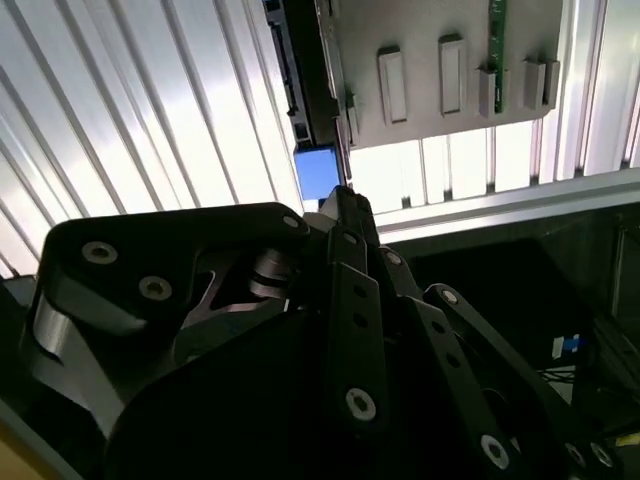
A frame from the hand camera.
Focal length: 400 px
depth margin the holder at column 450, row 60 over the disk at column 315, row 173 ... 9.9 centimetres
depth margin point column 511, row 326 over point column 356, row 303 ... 97.4 centimetres
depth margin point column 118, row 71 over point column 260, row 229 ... 22.0 centimetres
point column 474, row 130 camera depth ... 33.5 centimetres
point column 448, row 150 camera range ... 35.3 centimetres
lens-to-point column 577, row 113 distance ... 33.0 centimetres
